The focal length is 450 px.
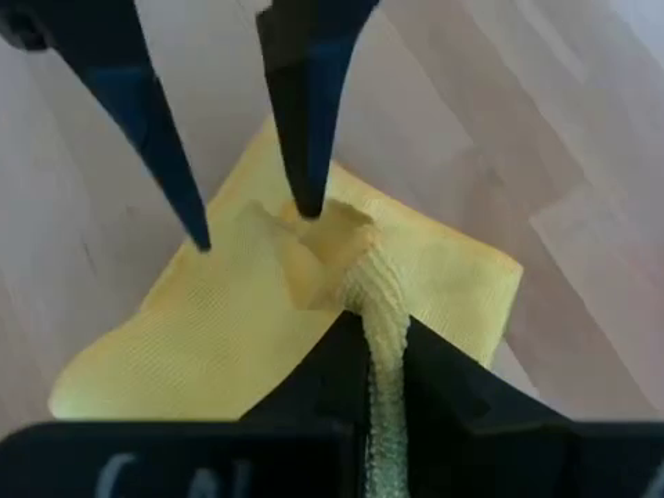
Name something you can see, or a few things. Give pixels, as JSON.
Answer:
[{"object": "yellow towel", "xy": [311, 299]}]

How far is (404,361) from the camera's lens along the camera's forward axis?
0.264ft

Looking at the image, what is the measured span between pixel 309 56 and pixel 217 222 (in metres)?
0.101

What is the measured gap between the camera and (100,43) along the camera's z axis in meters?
0.107

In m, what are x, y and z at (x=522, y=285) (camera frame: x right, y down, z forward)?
(0.097, 0.019, 0.229)

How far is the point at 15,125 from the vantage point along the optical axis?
22.2 centimetres

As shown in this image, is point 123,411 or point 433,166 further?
point 433,166

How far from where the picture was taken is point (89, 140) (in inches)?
8.83

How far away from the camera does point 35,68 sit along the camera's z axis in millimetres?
232

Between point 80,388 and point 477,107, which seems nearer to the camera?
point 80,388

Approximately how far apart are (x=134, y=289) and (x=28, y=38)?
0.114 metres

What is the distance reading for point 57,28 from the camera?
0.102m

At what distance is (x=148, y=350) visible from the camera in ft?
0.631

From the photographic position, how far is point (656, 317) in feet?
0.760

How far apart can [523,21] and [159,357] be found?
0.281 m

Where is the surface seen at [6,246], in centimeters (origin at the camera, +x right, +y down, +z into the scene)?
(-14.8, -0.1, 20.6)

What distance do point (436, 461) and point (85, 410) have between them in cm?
16.7

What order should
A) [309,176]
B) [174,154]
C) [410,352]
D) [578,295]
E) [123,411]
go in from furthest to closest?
1. [578,295]
2. [123,411]
3. [309,176]
4. [174,154]
5. [410,352]
